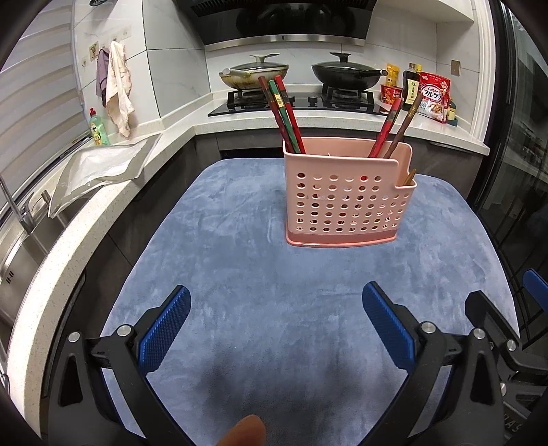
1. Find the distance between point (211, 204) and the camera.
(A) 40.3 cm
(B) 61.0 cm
A
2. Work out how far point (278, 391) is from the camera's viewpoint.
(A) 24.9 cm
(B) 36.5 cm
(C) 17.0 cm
C
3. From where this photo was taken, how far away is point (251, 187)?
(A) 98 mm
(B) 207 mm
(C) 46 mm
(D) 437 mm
D
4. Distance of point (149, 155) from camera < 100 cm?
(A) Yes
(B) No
A
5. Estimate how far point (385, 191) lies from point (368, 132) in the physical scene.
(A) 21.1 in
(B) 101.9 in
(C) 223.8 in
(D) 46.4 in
A
